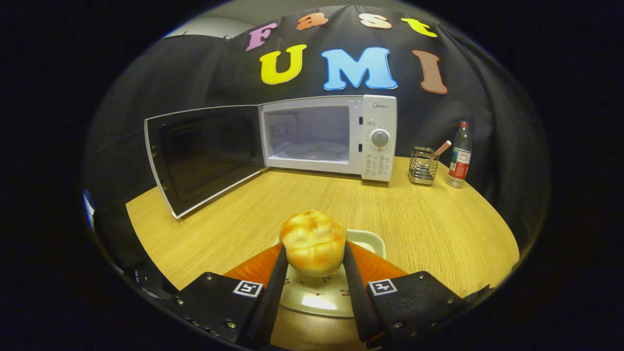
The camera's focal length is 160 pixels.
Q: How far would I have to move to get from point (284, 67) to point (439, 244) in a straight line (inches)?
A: 39.8 inches
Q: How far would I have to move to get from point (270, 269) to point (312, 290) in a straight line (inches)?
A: 3.1 inches
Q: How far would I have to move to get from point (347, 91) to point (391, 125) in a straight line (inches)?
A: 17.3 inches
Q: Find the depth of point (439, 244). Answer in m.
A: Around 0.187 meters.
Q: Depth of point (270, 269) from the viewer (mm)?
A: 92 millimeters.
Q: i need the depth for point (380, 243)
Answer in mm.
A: Around 172 millimeters.
